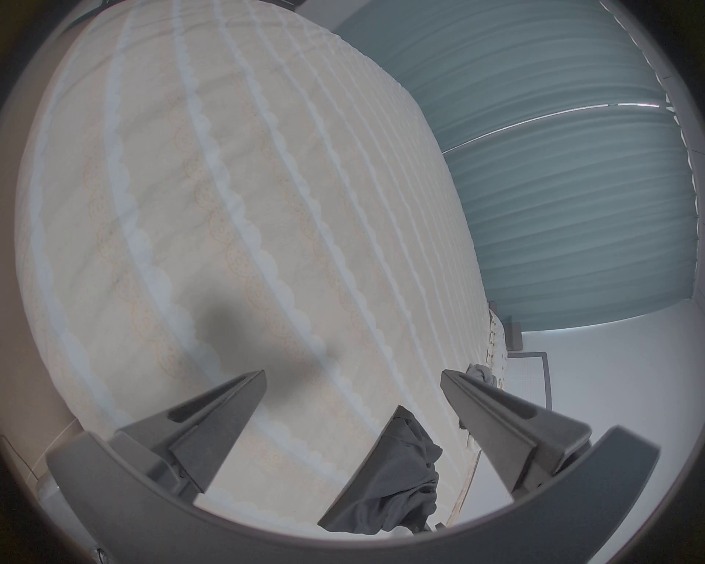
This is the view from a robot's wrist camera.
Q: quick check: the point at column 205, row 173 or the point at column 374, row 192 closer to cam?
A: point at column 205, row 173
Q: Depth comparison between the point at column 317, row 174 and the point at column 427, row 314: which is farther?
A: point at column 427, row 314
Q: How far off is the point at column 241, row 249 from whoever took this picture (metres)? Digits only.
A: 0.133
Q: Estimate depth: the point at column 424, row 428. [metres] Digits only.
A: 0.308
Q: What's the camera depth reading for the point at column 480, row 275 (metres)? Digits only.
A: 1.103
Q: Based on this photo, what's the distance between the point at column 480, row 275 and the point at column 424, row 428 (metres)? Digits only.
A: 1.107
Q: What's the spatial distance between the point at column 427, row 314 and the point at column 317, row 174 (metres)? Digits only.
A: 0.310
